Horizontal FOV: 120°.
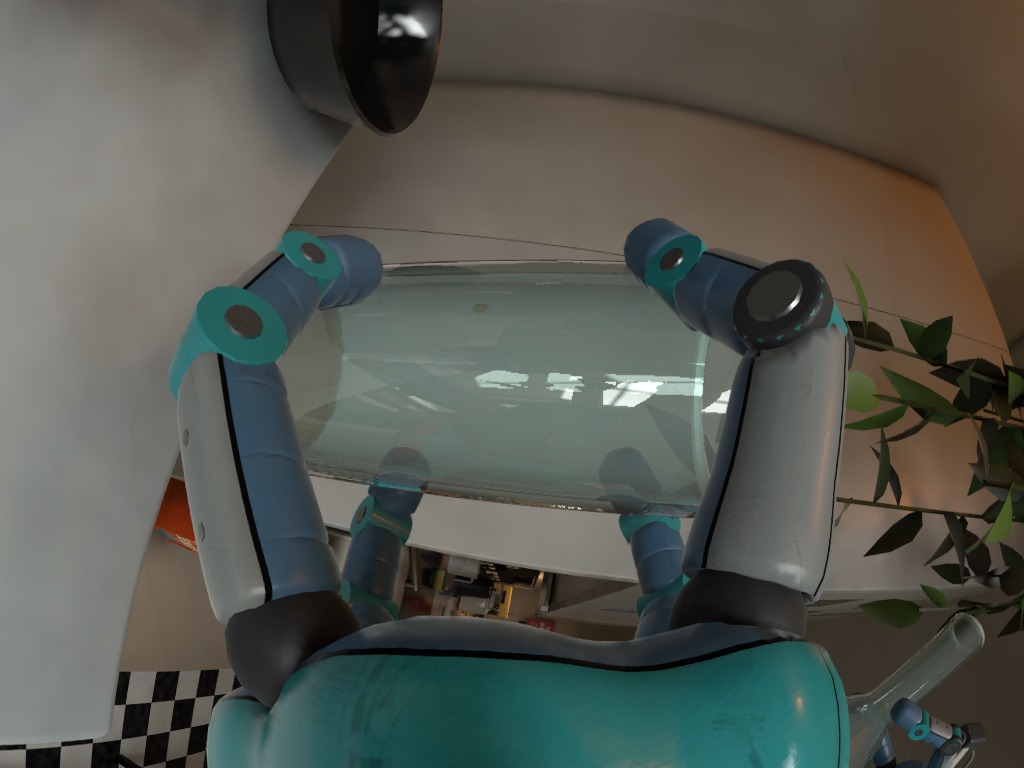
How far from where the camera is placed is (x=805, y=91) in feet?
1.78

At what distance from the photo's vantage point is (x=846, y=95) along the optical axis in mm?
521

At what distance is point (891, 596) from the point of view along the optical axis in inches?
14.96

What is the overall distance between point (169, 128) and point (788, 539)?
20.0 cm

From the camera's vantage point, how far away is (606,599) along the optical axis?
1.923 ft

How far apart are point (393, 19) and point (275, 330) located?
0.29 metres

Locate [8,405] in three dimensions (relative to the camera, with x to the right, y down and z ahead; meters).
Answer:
(-0.139, 0.006, 0.083)

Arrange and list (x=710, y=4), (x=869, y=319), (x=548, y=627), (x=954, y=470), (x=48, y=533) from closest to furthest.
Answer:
(x=48, y=533), (x=954, y=470), (x=869, y=319), (x=710, y=4), (x=548, y=627)

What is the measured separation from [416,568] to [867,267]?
0.96 meters

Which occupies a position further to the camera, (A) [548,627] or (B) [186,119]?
(A) [548,627]

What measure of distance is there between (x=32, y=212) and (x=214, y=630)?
0.64 metres

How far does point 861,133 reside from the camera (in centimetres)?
56.5

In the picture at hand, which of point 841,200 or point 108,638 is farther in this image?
point 841,200

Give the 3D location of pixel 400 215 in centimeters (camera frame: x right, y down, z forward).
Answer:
(-12.4, -18.8, 51.2)

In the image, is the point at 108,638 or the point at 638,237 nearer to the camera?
the point at 638,237

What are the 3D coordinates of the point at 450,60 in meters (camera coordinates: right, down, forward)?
(-0.094, -0.495, 0.629)

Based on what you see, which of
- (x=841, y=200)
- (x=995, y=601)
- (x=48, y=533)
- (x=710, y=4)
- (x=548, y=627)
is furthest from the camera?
(x=548, y=627)

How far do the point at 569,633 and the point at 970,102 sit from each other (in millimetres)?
4846

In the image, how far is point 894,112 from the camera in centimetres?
50.8

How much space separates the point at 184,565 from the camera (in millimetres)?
462

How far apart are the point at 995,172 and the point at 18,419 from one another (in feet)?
3.76

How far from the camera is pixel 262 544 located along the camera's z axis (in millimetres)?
44

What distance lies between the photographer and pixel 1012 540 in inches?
12.33
